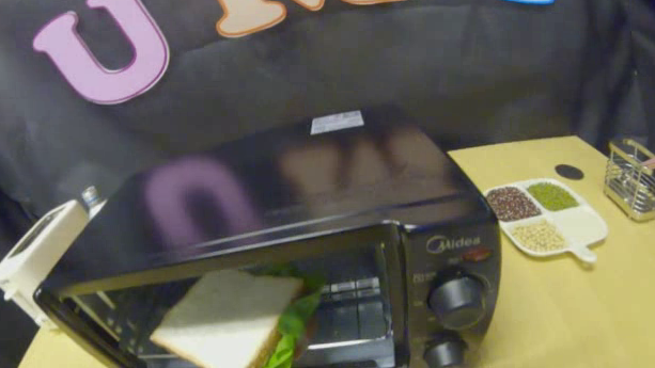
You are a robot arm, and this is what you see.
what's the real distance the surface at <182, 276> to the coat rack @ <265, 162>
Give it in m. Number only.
Not found
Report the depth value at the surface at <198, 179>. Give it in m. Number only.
0.288
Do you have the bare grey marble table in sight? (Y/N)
N
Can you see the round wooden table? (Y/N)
N
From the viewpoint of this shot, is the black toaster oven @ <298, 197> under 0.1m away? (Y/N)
N
